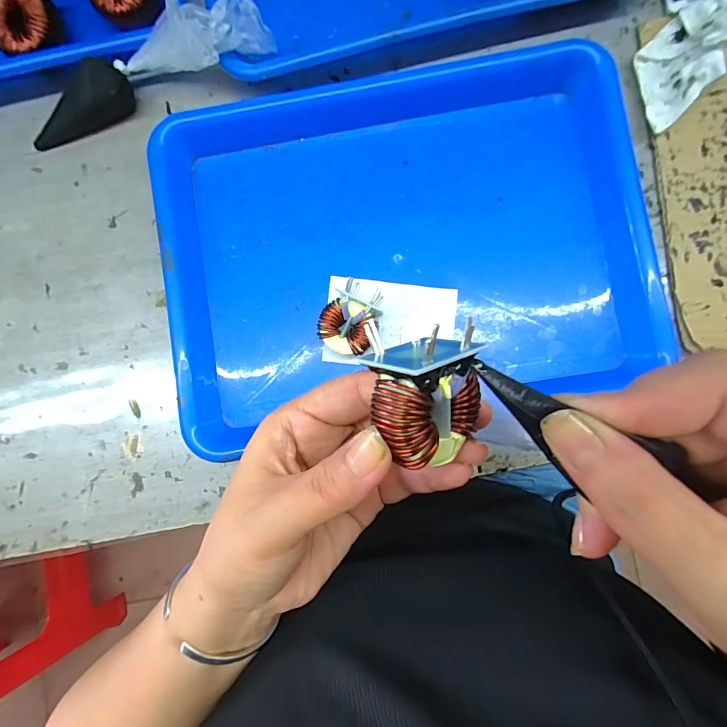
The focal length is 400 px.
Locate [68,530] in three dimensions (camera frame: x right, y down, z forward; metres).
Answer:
(-0.221, 0.125, 0.301)

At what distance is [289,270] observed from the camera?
30.5 centimetres

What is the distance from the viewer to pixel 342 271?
302 millimetres

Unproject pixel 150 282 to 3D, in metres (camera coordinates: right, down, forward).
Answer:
(-0.165, -0.063, 0.312)

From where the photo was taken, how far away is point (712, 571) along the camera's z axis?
102 mm

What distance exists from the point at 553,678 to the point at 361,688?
0.252 ft

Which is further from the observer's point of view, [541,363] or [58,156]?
[58,156]

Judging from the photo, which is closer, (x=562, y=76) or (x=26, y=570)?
(x=562, y=76)

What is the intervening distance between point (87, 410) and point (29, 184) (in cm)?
18.8

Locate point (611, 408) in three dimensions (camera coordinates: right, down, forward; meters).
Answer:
(0.069, 0.013, 0.112)

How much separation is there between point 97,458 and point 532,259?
357 mm

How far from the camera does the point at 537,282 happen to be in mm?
296

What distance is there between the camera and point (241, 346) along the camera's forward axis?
0.987 ft

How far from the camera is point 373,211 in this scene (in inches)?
12.01

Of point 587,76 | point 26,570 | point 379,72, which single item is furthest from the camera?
point 26,570

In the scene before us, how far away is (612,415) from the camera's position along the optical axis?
112 millimetres

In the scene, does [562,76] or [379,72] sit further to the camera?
[379,72]

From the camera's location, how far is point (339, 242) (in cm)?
30.4

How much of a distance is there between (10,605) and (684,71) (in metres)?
1.729

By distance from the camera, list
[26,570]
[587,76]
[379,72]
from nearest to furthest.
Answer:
[587,76] < [379,72] < [26,570]

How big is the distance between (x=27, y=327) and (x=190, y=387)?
6.07 inches

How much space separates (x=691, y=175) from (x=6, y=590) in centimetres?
168.1

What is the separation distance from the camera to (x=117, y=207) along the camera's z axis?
318 millimetres
